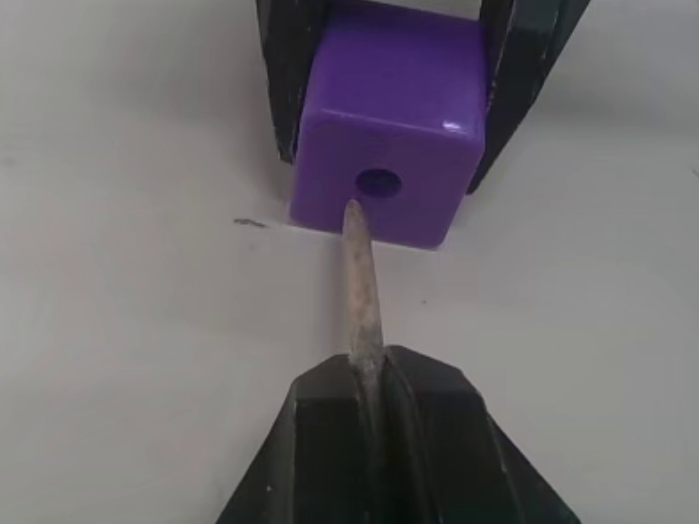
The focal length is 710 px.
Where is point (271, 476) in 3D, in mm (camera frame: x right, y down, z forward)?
(-8, 22, 71)

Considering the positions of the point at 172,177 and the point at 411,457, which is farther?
the point at 172,177

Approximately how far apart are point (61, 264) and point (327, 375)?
0.191 ft

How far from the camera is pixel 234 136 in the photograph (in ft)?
0.458

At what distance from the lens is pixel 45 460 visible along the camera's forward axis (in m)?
0.100

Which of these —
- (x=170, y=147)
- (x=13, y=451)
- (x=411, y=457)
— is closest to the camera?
(x=411, y=457)

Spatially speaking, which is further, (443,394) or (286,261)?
(286,261)

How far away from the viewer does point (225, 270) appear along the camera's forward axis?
0.123 m

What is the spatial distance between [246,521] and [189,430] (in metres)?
0.042

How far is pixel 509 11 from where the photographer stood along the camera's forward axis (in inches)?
4.56

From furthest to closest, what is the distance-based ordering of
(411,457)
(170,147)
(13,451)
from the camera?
(170,147) > (13,451) > (411,457)

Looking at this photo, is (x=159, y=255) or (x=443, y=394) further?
(x=159, y=255)

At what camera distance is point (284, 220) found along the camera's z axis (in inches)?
5.12

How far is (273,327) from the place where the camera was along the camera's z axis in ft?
0.386

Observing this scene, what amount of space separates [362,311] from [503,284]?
3.4 centimetres

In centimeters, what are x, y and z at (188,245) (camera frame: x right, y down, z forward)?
(-2.9, -0.3, 12.5)

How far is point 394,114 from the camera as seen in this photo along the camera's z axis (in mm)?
111

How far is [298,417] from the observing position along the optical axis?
0.073 m

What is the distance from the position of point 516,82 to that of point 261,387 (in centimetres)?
6.5

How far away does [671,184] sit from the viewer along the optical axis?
0.499 feet

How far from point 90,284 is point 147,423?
28 mm

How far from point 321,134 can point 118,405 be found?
53 mm

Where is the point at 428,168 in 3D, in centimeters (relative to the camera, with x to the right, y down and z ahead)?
(1.3, -1.5, 11.6)
